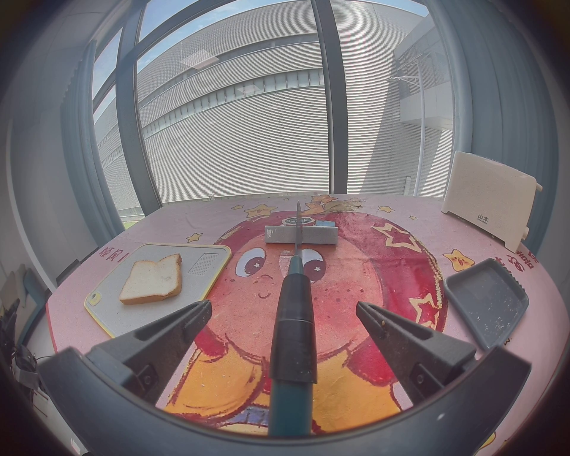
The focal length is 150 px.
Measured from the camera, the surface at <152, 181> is 1050 mm away.
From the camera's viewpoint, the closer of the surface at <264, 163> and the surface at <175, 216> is the surface at <175, 216>.
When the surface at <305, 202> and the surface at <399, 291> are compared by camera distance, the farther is the surface at <305, 202>.
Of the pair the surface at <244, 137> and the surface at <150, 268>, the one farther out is the surface at <244, 137>.
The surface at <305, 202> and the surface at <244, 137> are 612 mm apart.
